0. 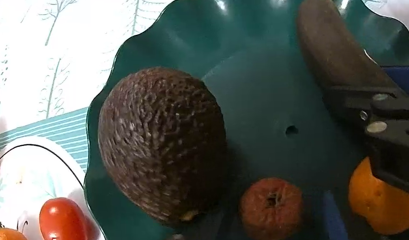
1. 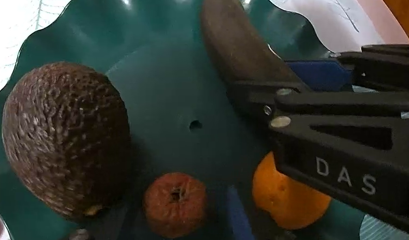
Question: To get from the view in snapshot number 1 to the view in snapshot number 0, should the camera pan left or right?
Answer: left

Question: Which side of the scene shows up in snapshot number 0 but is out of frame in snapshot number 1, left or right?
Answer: left

